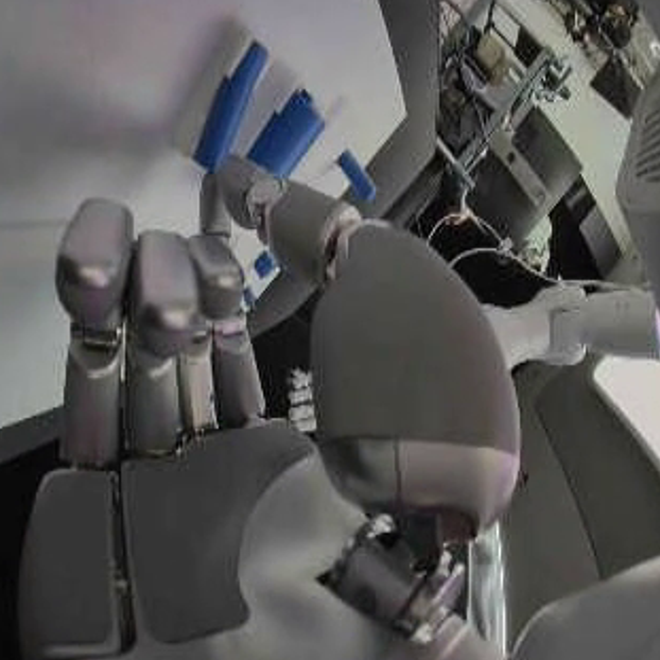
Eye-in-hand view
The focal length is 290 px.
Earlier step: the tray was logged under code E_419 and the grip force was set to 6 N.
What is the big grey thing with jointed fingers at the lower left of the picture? A robot hand
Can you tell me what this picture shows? A grey robot hand with jointed fingers reaches toward several blue pieces on a pale surface, with cables and equipment in the background.
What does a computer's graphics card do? It processes and produces the images that are shown on the screen.
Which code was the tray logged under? E_419
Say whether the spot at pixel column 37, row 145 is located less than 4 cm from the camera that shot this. no
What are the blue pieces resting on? The blue pieces are on a pale, whitish surface.
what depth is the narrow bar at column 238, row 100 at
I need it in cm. 10.0 cm
